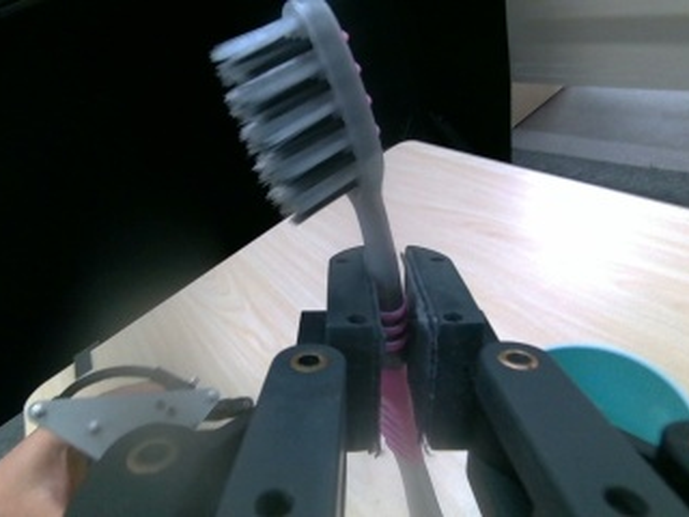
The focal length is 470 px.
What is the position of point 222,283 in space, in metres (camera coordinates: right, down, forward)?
(-0.151, 0.031, 0.584)

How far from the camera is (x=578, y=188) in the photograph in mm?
489

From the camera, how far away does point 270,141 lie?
7.5 cm

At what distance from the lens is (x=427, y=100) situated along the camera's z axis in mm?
1528

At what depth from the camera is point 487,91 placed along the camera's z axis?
54.21 inches

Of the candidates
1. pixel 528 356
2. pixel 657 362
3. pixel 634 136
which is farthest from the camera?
pixel 634 136

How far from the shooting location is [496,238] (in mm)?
475

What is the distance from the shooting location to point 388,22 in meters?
1.34

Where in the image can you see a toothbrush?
(343, 141)

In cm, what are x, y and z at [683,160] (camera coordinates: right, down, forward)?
(106.7, -30.9, 145.7)

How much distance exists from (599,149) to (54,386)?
1.76 m

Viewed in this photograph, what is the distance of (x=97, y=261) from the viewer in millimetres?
1135

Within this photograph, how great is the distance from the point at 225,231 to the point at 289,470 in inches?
47.80

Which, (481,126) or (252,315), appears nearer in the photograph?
(252,315)

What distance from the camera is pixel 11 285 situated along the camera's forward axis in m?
1.10

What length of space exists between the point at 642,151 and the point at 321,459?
1.86 metres

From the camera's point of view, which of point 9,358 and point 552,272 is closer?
point 552,272

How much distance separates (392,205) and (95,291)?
90.8 centimetres
